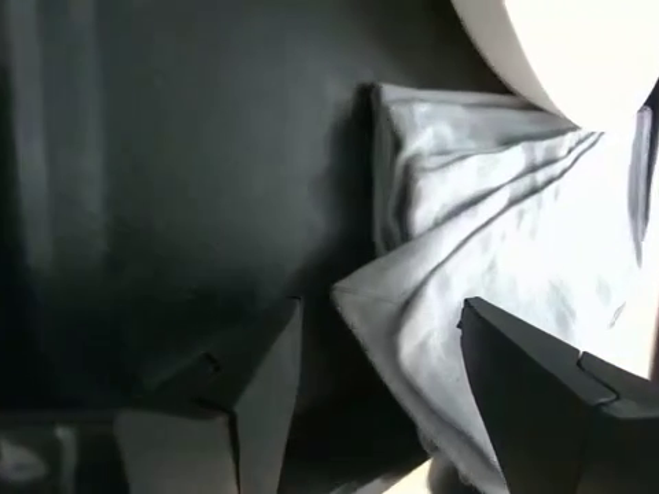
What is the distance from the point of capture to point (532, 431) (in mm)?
72

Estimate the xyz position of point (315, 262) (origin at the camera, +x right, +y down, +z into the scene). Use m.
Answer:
(-0.004, 0.004, 0.119)

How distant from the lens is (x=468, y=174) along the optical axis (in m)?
0.143

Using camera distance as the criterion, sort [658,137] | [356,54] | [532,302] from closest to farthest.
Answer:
[356,54]
[532,302]
[658,137]

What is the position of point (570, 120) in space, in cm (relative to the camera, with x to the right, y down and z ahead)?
(9.1, -4.8, 16.3)

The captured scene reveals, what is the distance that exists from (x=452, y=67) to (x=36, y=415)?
0.488 feet

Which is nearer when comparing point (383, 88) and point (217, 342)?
point (217, 342)

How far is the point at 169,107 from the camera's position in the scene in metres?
0.088

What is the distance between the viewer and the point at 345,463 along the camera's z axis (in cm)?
12.0

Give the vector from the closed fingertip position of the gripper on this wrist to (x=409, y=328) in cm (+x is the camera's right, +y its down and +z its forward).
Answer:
(0.6, 0.4, 1.3)

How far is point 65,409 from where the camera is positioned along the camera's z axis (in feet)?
0.269

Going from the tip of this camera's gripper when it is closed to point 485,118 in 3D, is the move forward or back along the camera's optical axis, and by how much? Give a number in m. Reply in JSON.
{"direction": "forward", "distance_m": 0.044}

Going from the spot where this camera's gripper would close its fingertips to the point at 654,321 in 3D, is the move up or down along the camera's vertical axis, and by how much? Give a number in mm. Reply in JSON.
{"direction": "down", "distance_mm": 60}

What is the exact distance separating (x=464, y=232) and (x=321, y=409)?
2.78 inches

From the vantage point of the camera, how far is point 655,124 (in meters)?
0.272

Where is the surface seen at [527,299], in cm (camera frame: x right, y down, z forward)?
(8.1, 2.1, 17.8)

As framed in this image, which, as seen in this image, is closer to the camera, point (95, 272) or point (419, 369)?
point (95, 272)

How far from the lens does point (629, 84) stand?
20.5cm

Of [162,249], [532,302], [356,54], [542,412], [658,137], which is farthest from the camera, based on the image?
[658,137]

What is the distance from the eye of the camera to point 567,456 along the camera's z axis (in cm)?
6.2

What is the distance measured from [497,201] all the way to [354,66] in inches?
2.79

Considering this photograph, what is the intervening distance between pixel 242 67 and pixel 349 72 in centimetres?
3.3

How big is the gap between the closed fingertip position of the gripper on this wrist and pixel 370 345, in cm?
1.5

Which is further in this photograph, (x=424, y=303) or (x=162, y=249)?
(x=424, y=303)

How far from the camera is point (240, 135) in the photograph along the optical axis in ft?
0.326

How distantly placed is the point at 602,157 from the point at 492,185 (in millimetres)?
99

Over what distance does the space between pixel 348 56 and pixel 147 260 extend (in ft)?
0.236
